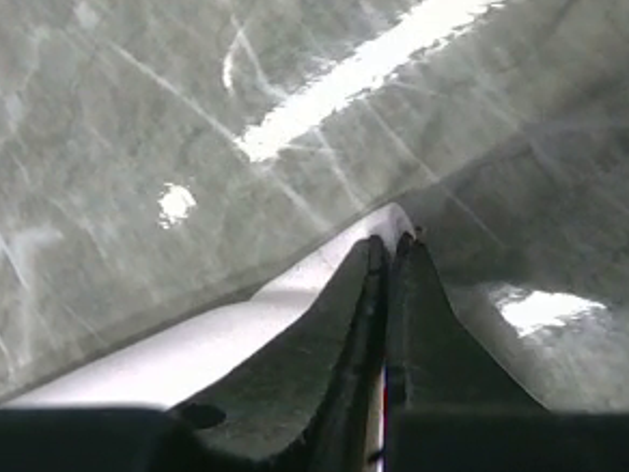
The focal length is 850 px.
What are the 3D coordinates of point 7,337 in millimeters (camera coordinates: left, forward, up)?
(77, 229, -25)

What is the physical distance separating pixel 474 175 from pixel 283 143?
3.7 centimetres

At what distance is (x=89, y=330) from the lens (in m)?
0.211

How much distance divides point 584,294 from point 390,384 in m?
0.063

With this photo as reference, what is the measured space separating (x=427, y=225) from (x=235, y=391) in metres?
0.070

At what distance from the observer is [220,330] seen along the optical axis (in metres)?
0.185

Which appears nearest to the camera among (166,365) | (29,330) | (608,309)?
(608,309)

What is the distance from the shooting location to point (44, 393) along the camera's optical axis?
9.09 inches

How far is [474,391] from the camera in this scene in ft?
0.271

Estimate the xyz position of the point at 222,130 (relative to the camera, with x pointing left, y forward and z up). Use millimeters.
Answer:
(17, 161, 20)

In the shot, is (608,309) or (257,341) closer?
(608,309)

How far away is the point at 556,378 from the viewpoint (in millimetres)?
150

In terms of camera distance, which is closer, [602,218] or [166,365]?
[602,218]

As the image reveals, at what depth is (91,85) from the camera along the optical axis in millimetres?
173

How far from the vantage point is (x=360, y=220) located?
0.155 metres

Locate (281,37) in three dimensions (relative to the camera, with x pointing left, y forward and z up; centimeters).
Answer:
(0.6, 14.5, 3.4)

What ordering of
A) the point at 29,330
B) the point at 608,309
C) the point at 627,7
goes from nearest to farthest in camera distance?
1. the point at 627,7
2. the point at 608,309
3. the point at 29,330

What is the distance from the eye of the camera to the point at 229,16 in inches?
5.84

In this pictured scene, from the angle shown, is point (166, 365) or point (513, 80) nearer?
point (513, 80)

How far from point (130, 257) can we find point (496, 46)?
0.326 feet

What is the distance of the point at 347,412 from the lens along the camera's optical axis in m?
0.078

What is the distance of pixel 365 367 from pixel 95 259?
12.0 cm

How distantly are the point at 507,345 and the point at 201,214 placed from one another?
6.6cm
